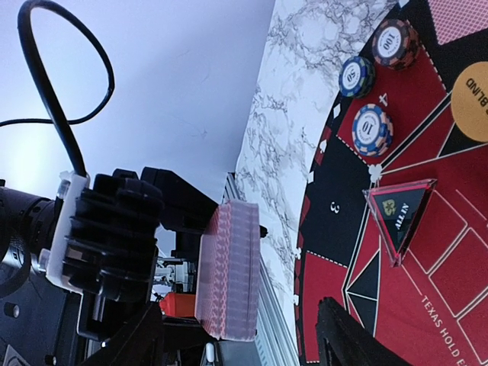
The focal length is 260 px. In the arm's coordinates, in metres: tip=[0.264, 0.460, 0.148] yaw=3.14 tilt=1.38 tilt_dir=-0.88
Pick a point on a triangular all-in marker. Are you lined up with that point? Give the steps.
Triangular all-in marker: pixel (397, 206)
Going straight down, the gripper lands at: (435, 281)
Gap right in the image ≈ -0.018 m
Gap up in the image ≈ 0.059 m
Image right, in the arm's axes = (cos(yaw), sin(yaw)) = (cos(3.14), sin(3.14)) = (-1.000, 0.002)
Image up, in the arm's axes = (-sin(yaw), cos(yaw)) = (-0.002, -1.000)
Move = gap right · image right + gap up · image up = -0.018 · (-1.000, 0.002) + 0.059 · (-0.002, -1.000) = (0.018, -0.059) m
Goal = tip + move = (0.264, 0.460) + (0.018, -0.059) = (0.282, 0.401) m
Distance to move = √(0.018² + (-0.059)²) = 0.062 m
Lined up (within 0.02 m)? 0.062 ≥ 0.02, so no
